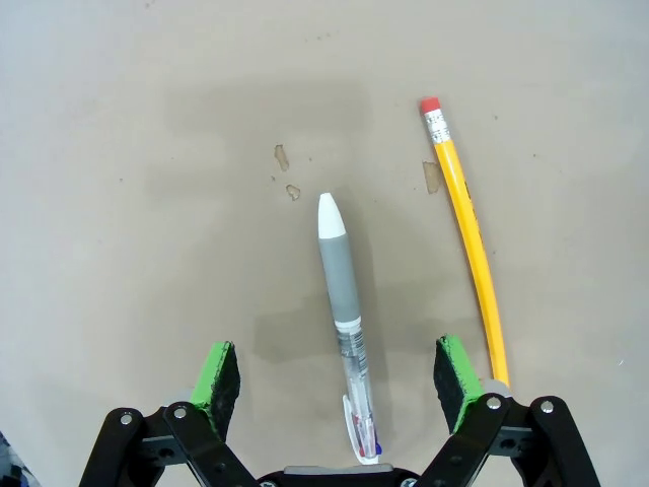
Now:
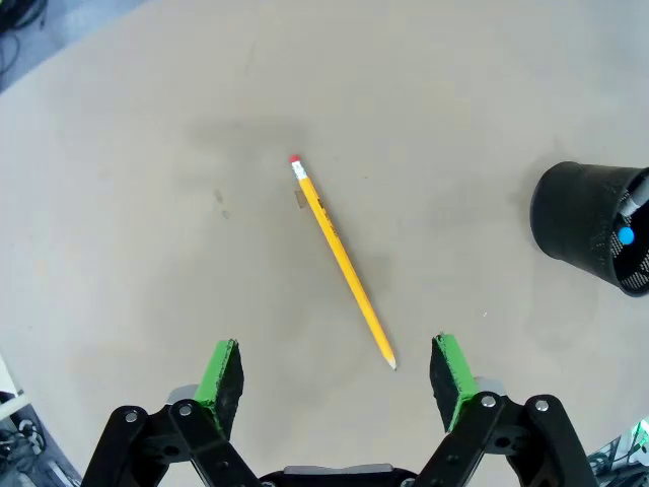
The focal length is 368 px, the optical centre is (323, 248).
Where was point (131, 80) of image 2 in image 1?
out of view
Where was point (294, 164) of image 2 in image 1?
[432, 115]
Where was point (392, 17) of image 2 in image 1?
out of view
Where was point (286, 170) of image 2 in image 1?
[413, 125]
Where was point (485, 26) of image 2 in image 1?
out of view
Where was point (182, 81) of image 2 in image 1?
out of view
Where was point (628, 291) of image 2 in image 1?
out of view
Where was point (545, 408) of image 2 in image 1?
on the gripper
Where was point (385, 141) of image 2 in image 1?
[564, 103]
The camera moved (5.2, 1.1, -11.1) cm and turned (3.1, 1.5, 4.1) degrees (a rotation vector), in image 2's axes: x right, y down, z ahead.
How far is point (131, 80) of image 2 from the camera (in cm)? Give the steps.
In image 1: out of view, so can't triangulate
Depth by eye ≈ 22.7 cm
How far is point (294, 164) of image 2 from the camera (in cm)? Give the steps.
In image 1: (432, 115)
Lens distortion: too large to triangulate
Depth by eye ≈ 23.9 cm
